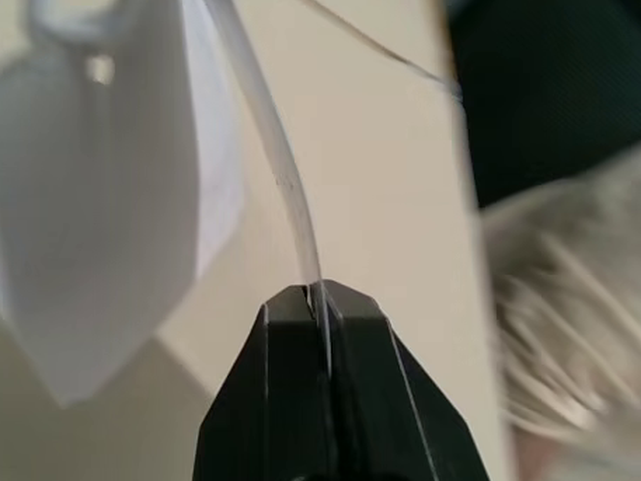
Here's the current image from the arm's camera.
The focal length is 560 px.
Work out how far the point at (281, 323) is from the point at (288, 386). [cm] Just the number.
1.3
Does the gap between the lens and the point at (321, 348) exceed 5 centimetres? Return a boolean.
True
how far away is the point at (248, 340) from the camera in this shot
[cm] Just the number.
7.6
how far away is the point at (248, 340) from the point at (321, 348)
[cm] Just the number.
1.0
